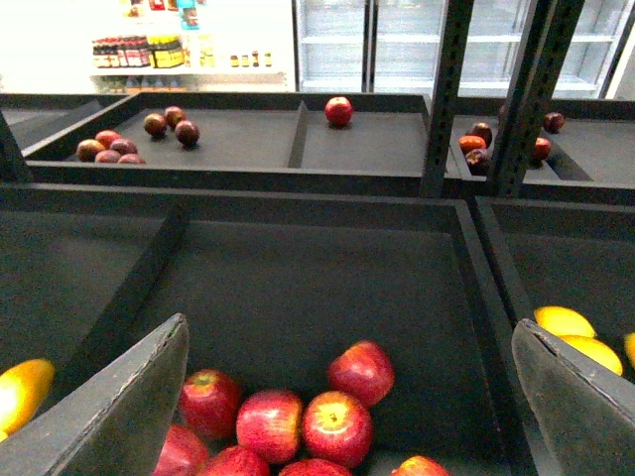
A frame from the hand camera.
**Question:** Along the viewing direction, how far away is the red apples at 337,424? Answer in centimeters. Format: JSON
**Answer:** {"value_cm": 43.1}

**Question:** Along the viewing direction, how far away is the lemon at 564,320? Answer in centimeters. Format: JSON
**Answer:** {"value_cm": 57.5}

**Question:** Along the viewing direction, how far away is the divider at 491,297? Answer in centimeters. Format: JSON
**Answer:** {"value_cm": 60.9}

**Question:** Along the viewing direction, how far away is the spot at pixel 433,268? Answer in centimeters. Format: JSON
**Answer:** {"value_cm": 74.5}

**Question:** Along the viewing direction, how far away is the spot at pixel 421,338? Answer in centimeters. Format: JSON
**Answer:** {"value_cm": 60.9}

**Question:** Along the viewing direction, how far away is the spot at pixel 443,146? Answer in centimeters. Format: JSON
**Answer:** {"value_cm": 81.3}

